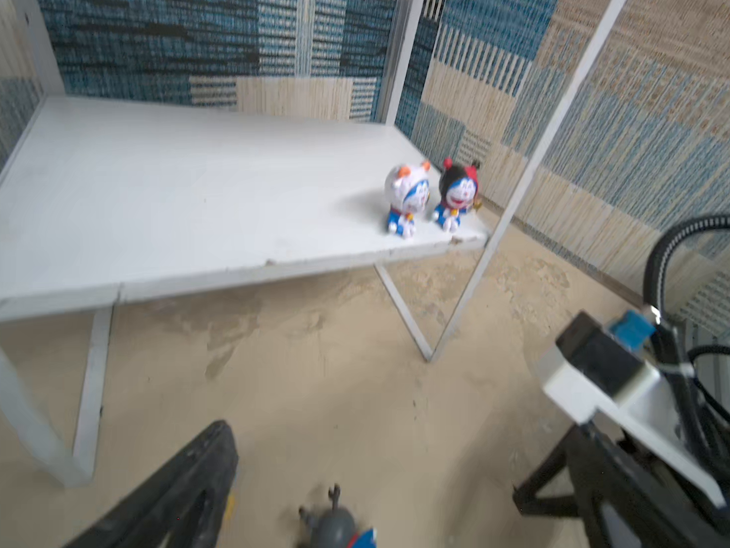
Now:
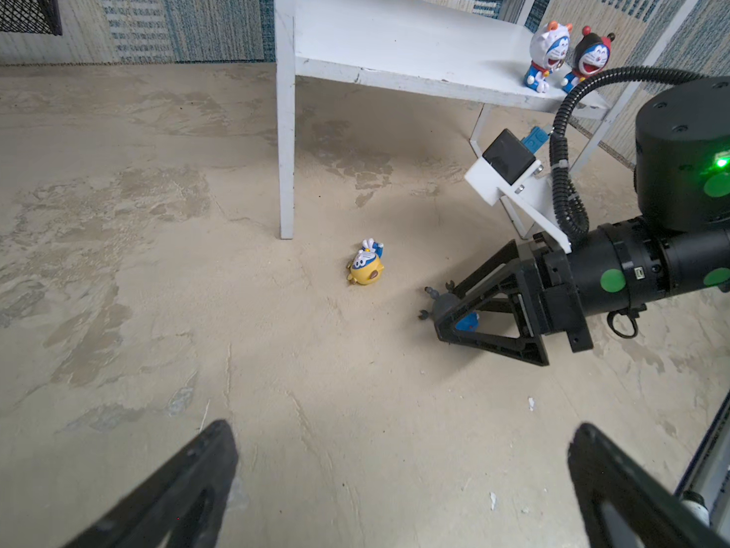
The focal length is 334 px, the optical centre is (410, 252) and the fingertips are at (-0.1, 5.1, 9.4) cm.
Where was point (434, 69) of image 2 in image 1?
[258, 242]
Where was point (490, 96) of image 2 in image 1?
[341, 263]
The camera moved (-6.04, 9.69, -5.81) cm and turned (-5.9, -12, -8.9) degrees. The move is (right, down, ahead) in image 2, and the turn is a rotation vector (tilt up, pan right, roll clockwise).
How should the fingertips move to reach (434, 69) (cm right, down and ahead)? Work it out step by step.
Same point in image 1: (258, 242)
Lens distortion: small, but non-square pixels can throw off triangulation
Depth ≈ 25.5 cm
Right of the camera ≈ 1.9 cm
Down from the camera ≈ -13.1 cm
From the fingertips = (right, down, depth) − fingertips = (1.9, -13.1, 25.5) − (-0.1, 5.1, 9.4) = (2.0, -18.2, 16.1) cm
Between the fingers? no
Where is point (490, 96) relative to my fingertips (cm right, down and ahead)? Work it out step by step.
Same point in image 1: (341, 263)
Lens distortion: small, but non-square pixels can throw off triangulation
Depth ≈ 26.4 cm
Right of the camera ≈ 6.3 cm
Down from the camera ≈ -11.5 cm
From the fingertips = (right, down, depth) − fingertips = (6.3, -11.5, 26.4) − (-0.1, 5.1, 9.4) = (6.4, -16.6, 17.0) cm
Between the fingers? no
